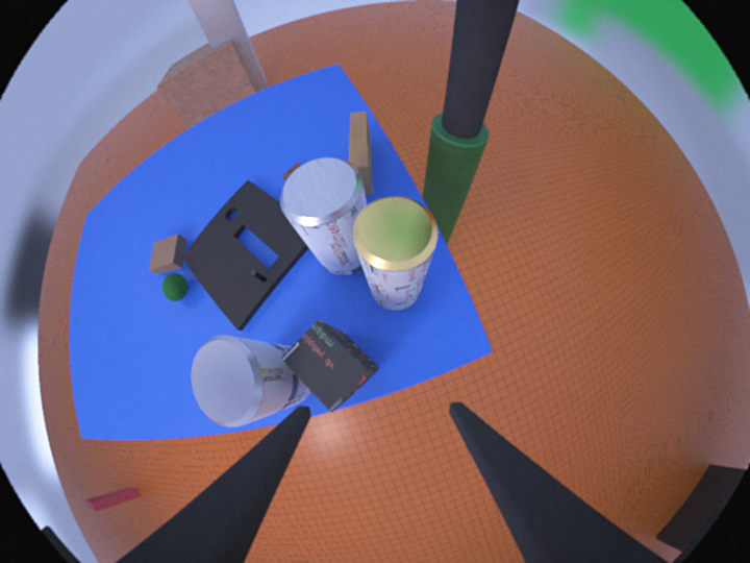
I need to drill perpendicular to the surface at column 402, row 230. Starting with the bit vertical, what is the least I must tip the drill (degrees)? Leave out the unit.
0
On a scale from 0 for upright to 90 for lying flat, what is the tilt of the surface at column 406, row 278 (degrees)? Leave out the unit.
0
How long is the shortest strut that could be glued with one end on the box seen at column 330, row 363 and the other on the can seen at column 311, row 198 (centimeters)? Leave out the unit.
6
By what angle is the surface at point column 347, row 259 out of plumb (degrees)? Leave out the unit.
0
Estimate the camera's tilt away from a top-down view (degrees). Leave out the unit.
17
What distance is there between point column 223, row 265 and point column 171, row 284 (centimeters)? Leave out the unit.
8
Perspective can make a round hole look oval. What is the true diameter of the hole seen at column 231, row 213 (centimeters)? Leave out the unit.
2
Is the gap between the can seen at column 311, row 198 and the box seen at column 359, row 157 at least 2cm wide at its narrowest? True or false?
true
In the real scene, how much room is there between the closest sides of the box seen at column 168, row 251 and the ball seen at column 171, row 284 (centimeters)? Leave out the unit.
2
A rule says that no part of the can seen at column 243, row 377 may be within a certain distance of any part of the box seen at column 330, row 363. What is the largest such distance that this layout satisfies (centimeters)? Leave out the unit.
1
